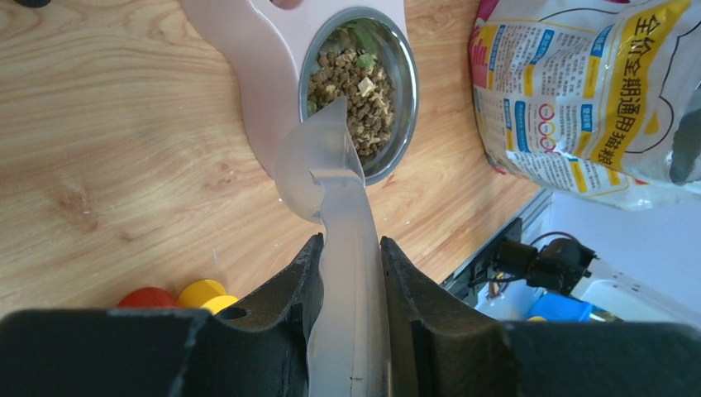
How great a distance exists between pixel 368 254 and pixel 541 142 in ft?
1.134

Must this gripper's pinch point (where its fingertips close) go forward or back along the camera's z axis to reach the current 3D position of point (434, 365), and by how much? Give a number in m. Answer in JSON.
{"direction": "back", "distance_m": 0.097}

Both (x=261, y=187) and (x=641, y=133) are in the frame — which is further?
(x=641, y=133)

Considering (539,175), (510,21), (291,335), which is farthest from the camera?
(539,175)

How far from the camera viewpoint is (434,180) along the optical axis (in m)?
0.473

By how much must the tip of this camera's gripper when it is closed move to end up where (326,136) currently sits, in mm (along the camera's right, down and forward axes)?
(-13, -47, 14)

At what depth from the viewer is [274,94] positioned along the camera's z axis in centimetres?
24.1

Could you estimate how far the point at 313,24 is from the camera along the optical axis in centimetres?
23.0

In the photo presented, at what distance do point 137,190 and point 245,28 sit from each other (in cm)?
12.1

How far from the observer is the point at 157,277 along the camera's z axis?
244 millimetres

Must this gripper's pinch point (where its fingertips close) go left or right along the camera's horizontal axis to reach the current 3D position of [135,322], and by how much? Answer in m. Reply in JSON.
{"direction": "left", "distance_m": 0.020}

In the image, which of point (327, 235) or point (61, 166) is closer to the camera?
point (327, 235)

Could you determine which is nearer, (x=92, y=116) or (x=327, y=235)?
(x=327, y=235)

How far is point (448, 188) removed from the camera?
19.74 inches

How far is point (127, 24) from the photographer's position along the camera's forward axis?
20.2 cm

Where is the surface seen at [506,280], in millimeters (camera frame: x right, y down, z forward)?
(282, 149, 672)

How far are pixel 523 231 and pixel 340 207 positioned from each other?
72.1 centimetres

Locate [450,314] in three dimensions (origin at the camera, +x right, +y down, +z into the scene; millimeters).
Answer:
(19, 24, 75)

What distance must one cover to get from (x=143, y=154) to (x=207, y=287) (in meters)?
0.103

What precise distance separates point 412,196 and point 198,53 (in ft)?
0.945

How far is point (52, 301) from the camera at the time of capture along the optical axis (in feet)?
0.672

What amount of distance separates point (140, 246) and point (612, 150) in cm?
41.1

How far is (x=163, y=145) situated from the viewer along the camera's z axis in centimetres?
22.9

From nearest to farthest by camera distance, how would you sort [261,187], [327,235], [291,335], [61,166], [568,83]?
[291,335] → [327,235] → [61,166] → [261,187] → [568,83]

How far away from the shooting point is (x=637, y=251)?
79.5 cm

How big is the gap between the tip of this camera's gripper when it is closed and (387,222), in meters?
0.271

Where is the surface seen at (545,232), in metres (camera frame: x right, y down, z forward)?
(0.469, 0.077, 0.886)
